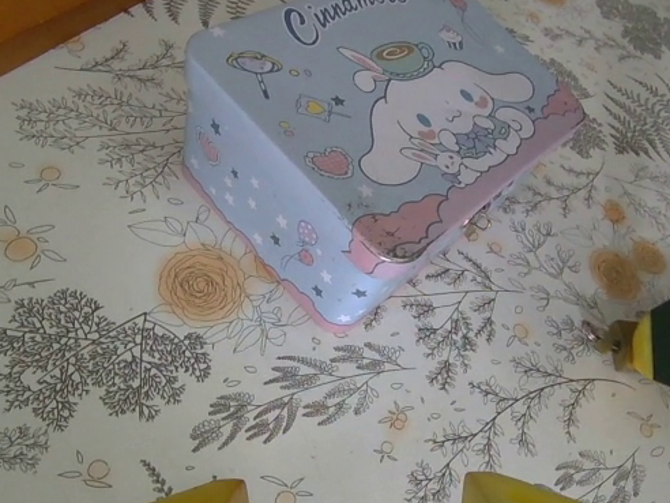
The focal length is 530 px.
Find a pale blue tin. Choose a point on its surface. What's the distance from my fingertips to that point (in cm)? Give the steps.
Where the fingertips would meet: at (356, 501), depth: about 9.4 cm
Pale blue tin: at (369, 116), depth: about 22.5 cm
Forward = object depth - fingertip depth = 22.5 - 9.4 = 13.1 cm
Right of the fingertips: about 0.8 cm
Down from the fingertips: about -11.5 cm
Total distance = sqrt(forward^2 + right^2 + down^2) = sqrt(13.1^2 + 0.8^2 + (-11.5)^2) = 17.4 cm
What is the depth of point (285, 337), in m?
0.250
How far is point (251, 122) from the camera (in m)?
0.203
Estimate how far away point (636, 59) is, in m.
0.486
